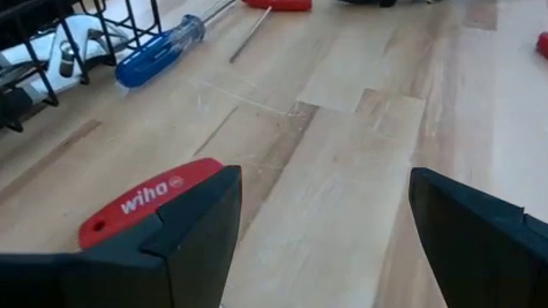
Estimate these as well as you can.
Where does the glossy red handle at (144, 201) sit, left or right, with respect to the gripper? Reply in plain English. In the photo, the glossy red handle at (144, 201) is found to the left of the gripper.
